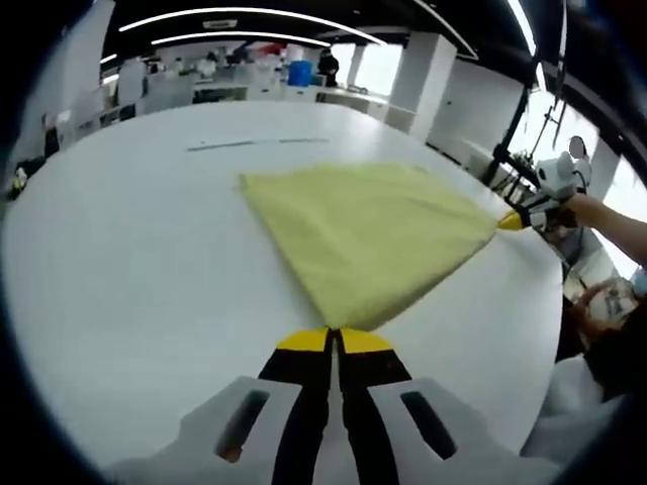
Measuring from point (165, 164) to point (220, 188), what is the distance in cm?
14.2

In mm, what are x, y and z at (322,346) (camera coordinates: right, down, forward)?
(-4, 50, 91)

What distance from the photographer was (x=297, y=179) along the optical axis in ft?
0.859

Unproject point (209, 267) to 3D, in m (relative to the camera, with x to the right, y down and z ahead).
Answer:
(-0.094, 0.022, 0.144)

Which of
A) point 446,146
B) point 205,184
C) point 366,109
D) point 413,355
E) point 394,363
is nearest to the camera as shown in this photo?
point 394,363

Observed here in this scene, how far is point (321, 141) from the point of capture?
41.1cm

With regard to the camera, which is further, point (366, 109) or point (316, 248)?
point (366, 109)

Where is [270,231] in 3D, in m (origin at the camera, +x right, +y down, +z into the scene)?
(-0.055, -0.005, 0.186)

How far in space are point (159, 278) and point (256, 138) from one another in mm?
324

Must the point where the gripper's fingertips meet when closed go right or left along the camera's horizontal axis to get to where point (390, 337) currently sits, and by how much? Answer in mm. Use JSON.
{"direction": "right", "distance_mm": 43}

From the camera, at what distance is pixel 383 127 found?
0.720 m

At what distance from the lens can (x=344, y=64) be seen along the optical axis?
4.637 m

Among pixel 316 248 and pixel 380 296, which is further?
pixel 316 248

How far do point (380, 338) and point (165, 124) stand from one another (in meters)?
0.685

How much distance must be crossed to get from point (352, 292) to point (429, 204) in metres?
0.201

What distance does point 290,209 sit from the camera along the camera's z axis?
209mm

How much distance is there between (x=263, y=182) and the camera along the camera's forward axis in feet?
0.789

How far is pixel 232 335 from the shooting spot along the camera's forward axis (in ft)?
0.367

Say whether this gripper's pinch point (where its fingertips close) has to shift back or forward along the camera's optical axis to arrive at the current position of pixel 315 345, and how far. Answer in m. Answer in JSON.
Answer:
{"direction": "back", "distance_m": 0.032}

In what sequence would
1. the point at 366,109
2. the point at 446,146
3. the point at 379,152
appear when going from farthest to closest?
the point at 446,146 > the point at 366,109 > the point at 379,152

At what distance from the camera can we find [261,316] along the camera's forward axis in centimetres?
12.7

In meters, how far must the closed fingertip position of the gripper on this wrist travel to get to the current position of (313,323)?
0.014

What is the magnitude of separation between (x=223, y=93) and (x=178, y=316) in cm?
421.9

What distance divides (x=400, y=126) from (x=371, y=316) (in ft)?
14.450

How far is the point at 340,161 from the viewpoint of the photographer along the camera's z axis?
346 mm

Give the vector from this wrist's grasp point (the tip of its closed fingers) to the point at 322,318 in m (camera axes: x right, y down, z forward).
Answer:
(-0.004, 0.003, 0.010)

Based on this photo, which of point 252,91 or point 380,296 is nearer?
point 380,296
